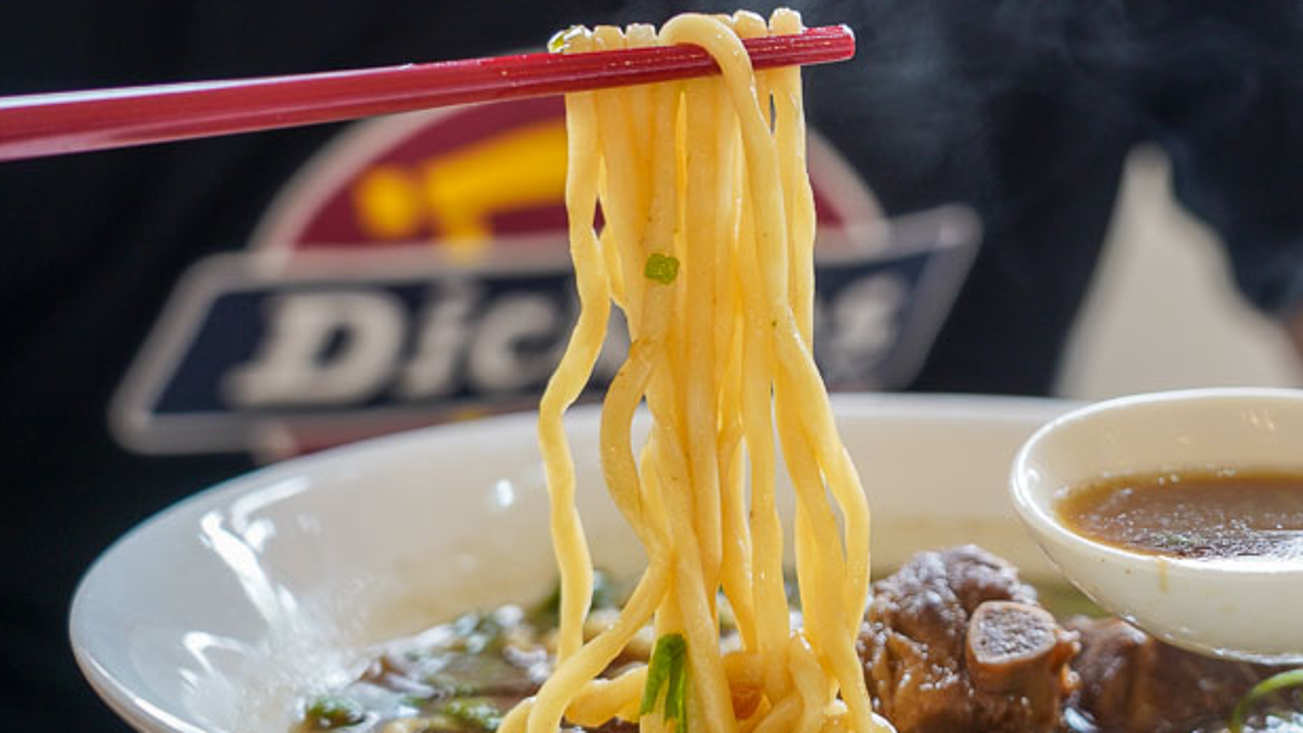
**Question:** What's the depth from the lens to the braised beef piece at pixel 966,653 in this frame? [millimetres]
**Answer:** 390

